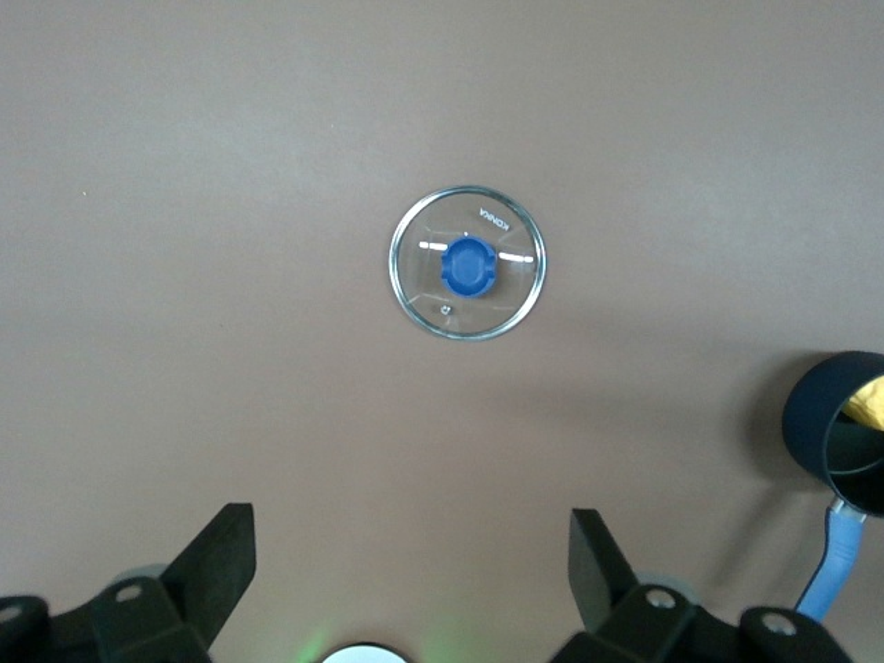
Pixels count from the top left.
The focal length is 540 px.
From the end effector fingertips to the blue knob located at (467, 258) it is 40.9 centimeters.
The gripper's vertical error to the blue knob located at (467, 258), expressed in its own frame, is 10.8 centimeters up.
